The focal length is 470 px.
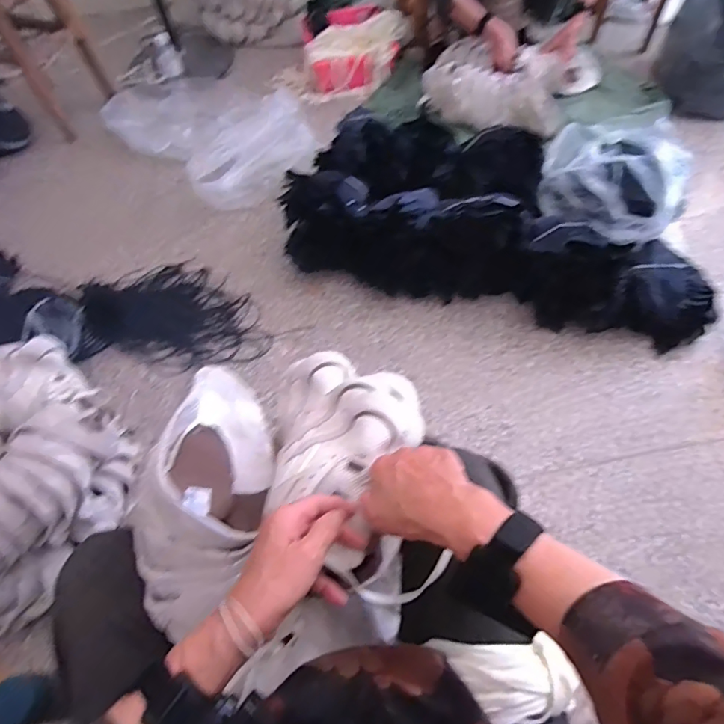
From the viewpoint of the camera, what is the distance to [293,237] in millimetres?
1208

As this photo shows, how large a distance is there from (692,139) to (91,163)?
1.891 m

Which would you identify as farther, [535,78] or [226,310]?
[535,78]

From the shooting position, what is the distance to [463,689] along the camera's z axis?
39.1cm

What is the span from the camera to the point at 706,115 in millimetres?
1463

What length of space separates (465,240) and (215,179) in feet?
2.472

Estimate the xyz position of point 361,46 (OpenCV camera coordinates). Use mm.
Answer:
(-1, -1049, 1565)

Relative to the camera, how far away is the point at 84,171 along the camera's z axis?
4.936 ft

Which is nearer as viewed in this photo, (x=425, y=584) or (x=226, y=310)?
(x=425, y=584)

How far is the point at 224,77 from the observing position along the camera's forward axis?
1706 mm

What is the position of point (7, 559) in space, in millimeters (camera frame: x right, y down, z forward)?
(-564, 315, 749)

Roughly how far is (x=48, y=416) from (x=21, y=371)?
0.465 ft

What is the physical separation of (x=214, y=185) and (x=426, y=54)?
0.947 meters

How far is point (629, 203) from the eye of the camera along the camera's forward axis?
3.765ft

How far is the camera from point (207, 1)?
1.736m

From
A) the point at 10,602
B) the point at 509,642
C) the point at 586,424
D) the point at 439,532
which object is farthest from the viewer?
the point at 586,424

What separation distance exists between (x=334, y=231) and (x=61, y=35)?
1.146 metres

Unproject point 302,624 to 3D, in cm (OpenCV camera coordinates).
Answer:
(-6.2, 27.6, 49.3)

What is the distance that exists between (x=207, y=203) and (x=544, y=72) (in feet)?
3.654

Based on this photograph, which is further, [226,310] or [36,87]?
[36,87]

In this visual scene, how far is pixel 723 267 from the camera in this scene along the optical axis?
1.207m

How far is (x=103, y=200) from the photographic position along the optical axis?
141.5 centimetres

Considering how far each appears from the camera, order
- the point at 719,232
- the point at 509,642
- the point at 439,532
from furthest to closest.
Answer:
the point at 719,232
the point at 509,642
the point at 439,532
